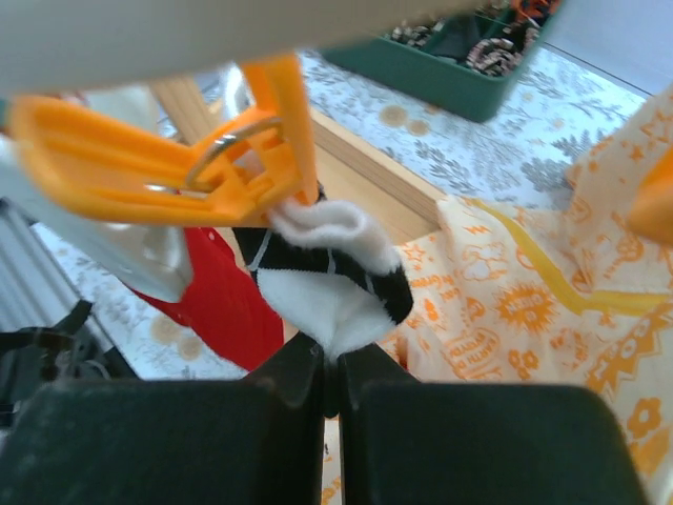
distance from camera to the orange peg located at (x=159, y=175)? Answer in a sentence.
From the lens, the orange peg located at (x=159, y=175) is about 91 millimeters away.
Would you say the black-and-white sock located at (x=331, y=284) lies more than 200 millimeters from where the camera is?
no
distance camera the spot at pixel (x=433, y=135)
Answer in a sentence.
The spot at pixel (x=433, y=135) lies at roughly 555 millimeters from the camera.
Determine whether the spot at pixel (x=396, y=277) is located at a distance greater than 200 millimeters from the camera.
no
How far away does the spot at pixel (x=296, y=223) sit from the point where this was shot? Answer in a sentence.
The estimated depth of the spot at pixel (x=296, y=223) from the camera is 98 millimeters.
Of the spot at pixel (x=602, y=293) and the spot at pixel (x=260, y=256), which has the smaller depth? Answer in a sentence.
When the spot at pixel (x=602, y=293) and the spot at pixel (x=260, y=256) are compared by distance to the camera, the closer is the spot at pixel (x=260, y=256).
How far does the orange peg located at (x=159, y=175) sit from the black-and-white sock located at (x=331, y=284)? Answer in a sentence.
The distance separating the black-and-white sock located at (x=331, y=284) and the orange peg located at (x=159, y=175) is roughly 49 millimeters.
